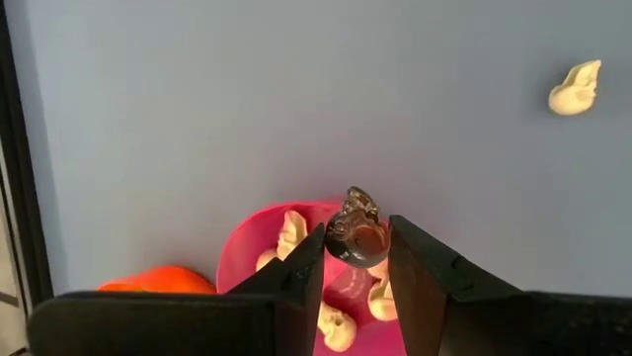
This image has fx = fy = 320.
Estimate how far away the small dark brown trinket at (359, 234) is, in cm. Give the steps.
Actual size ≈ 2.1 cm
Edges: (344, 261), (376, 207)
Size in pixels = sqrt((376 - 344)^2 + (261 - 207)^2) = 63 px
Depth = focal length * actual size / size in pixels = 320 * 2.1 / 63 = 10.7 cm
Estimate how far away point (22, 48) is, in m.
0.26
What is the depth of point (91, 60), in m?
0.24
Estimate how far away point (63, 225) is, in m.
0.29
